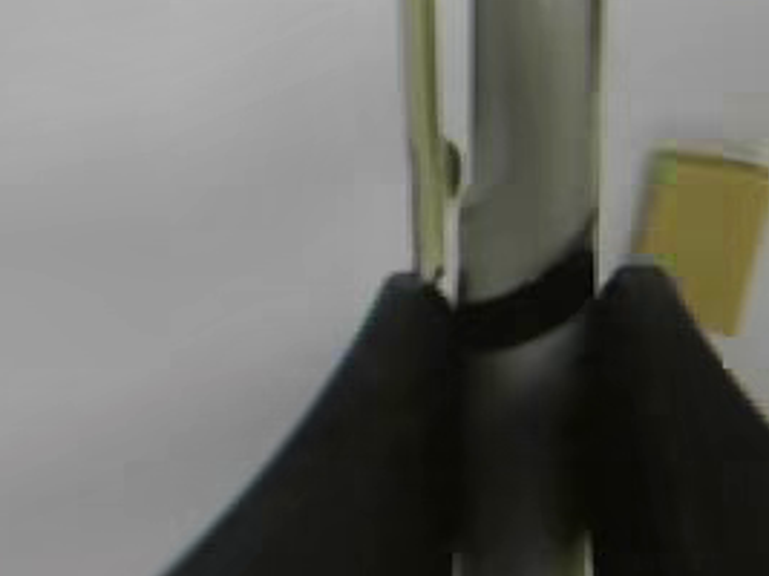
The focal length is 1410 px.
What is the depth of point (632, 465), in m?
0.092
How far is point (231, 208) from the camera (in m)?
0.266
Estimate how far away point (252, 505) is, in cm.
8.4
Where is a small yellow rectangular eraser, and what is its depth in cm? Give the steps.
Position in the image: (707, 203)
Endpoints: (640, 225), (754, 253)
Size in pixels = √((754 − 640)² + (253 − 225)²) = 117 px
Physical size ≈ 2.2 cm
Depth = focal length × physical size / size in pixels = 1410 × 2.2 / 117 = 26.5 cm
